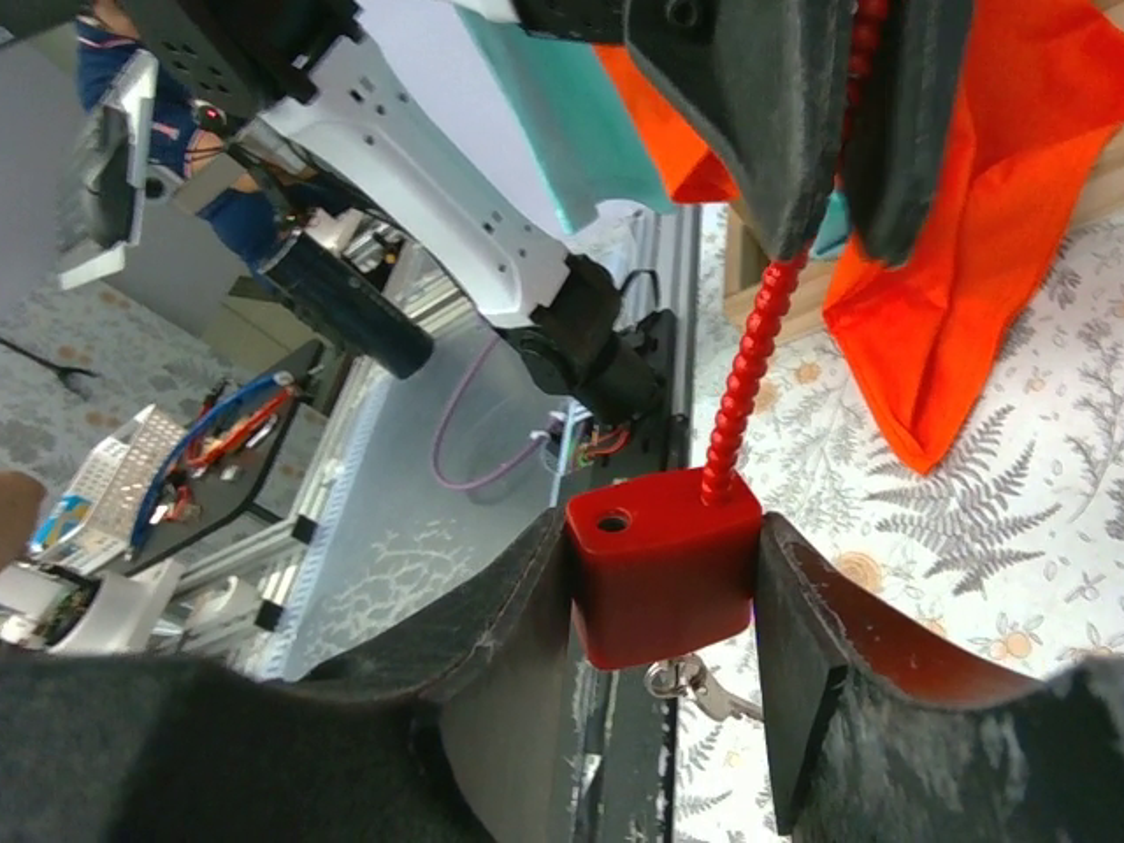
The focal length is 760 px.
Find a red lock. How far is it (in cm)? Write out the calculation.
Location: (664, 548)
Edges: (652, 474), (685, 652)
Apparent size = sqrt((685 - 652)^2 + (652 - 474)^2) = 181 px
Physical size ≈ 3.4 cm
Depth = focal length * physical size / apparent size = 760 * 3.4 / 181 = 14.3 cm
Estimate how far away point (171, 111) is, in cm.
72.6
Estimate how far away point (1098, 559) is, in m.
0.367
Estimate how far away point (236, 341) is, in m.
2.377
